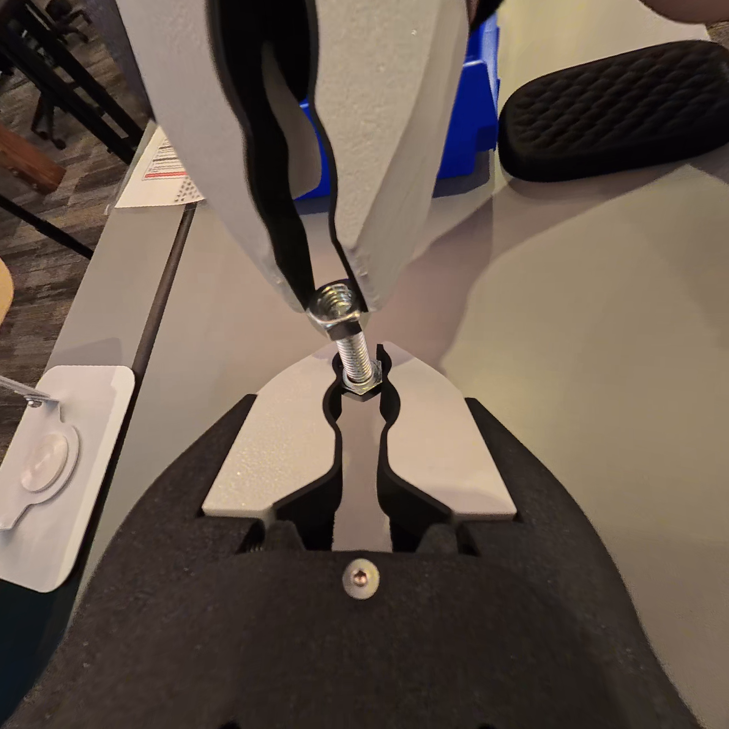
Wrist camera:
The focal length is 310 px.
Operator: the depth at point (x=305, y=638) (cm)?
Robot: 4.3
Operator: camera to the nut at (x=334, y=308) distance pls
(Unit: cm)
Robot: 8.3
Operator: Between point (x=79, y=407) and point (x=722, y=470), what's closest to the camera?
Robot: point (x=722, y=470)
